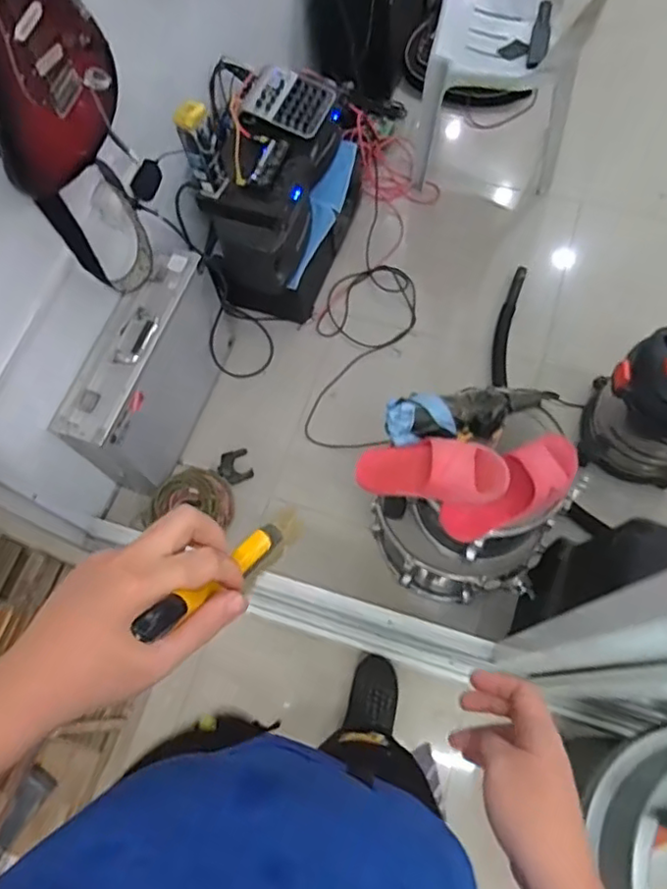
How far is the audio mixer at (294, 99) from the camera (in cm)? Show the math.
Edges: (250, 83), (328, 115)
Actual size: about 20.8 cm
Size in pixels = sqrt((328 - 250)^2 + (115 - 83)^2) = 84 px
Focal length: about 620 px
Depth = focal length * actual size / size in pixels = 620 * 20.8 / 84 = 153.5 cm
